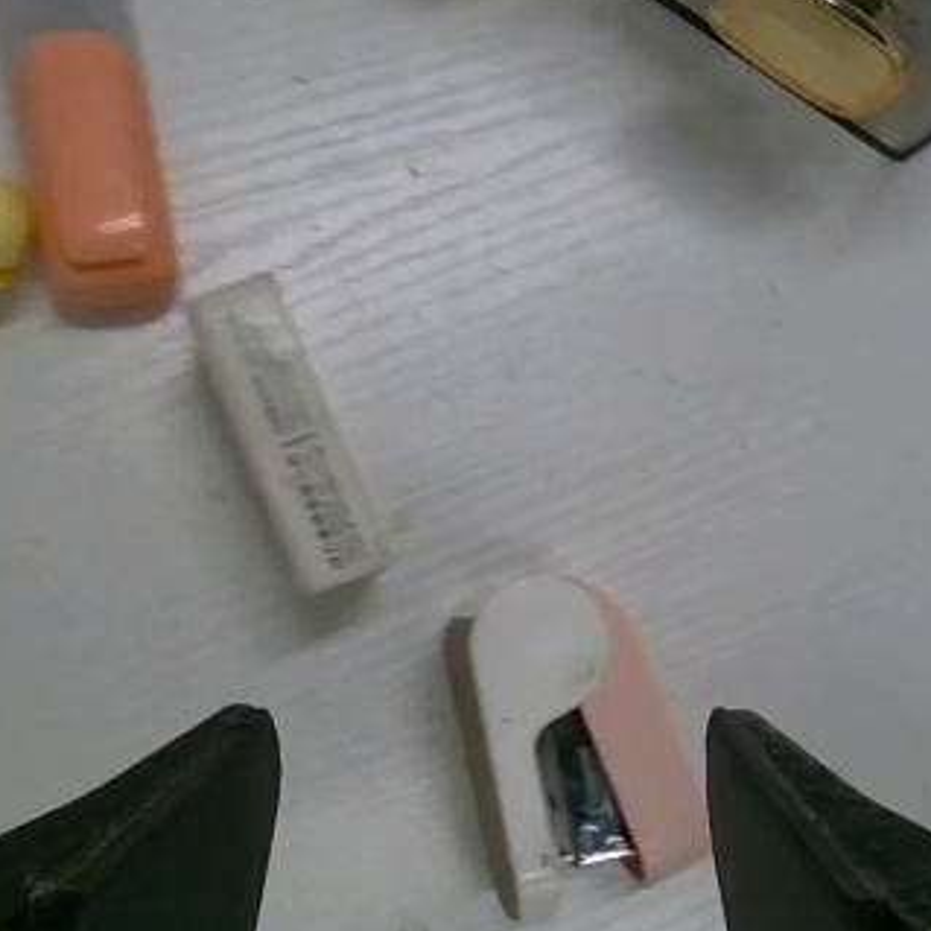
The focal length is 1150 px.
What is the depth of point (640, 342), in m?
0.242
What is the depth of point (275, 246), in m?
0.224
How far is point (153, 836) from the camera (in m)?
0.101
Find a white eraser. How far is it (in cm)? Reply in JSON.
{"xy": [328, 523], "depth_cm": 19.7}
